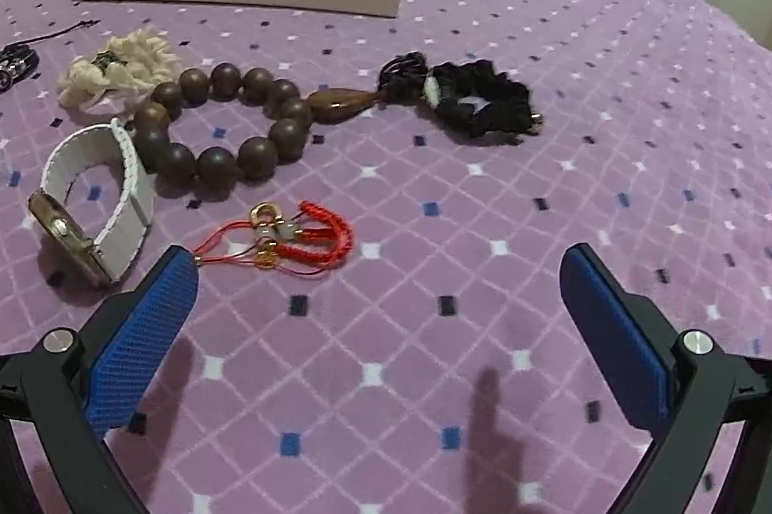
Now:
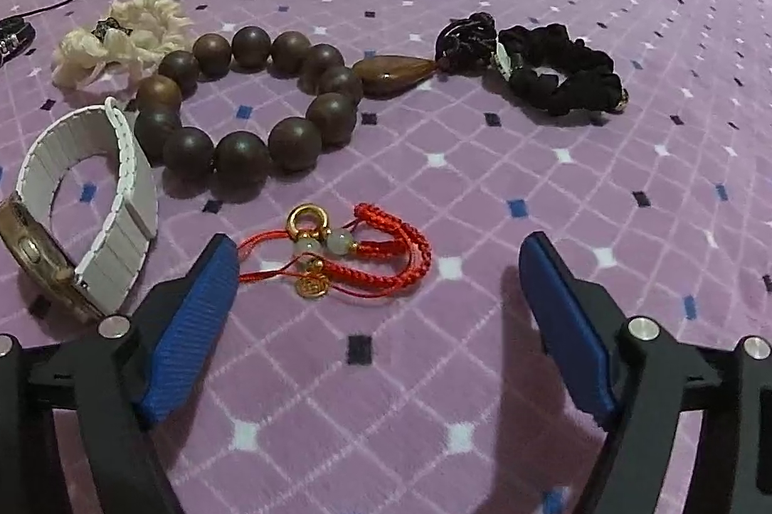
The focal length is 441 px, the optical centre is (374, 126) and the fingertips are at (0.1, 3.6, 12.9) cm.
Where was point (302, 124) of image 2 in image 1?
[264, 143]
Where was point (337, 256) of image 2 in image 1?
[285, 240]
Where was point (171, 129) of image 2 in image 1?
[162, 144]
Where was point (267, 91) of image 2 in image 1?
[237, 116]
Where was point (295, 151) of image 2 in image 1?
[257, 163]
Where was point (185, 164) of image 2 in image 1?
[174, 171]
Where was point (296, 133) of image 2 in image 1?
[258, 149]
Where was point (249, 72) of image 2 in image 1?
[223, 101]
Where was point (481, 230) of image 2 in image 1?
[398, 224]
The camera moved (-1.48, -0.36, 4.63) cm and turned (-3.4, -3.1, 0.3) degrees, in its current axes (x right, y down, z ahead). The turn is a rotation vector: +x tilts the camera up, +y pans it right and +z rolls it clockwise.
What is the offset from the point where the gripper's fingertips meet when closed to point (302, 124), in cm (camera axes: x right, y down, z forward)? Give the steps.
Same point in image 1: (264, 143)
Lens distortion: too large to triangulate
Depth by eye ≈ 15.2 cm
Right of the camera = (x − centre x) × depth ÷ focal length = (302 − 374) × 15.2 ÷ 441 = -2.5 cm
Down from the camera = (y − centre y) × depth ÷ focal length = (124 − 126) × 15.2 ÷ 441 = -0.1 cm
From the fingertips = (right, down, depth) − fingertips = (-2.5, -0.1, 15.2) − (0.1, 3.6, 12.9) = (-2.6, -3.7, 2.3) cm
Is that point where the fingertips would close? no
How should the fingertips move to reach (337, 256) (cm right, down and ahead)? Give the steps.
Same point in image 1: (285, 240)
Lens distortion: small
With the camera's turn undone = (285, 240) rotated by (3.4, 3.1, -0.3) degrees = (311, 212)
Shift in y = 212 − 256 = -44 px
Pixels from centre = 212 − 126 = 86 px
Depth = (focal length × move down − pixels from centre × move ahead) ÷ shift = (441 × (-0.36) − 86 × 4.63) ÷ (-44) = (-158.76 − 398.18) ÷ (-44) = -556.94 ÷ (-44) = 12.7 cm
Right of the camera ≈ -1.1 cm
Down from the camera ≈ 3.9 cm
From the fingertips = (right, down, depth) − fingertips = (-1.1, 3.9, 12.7) − (0.1, 3.6, 12.9) = (-1.2, 0.3, -0.2) cm
Is that point where the fingertips would close? yes
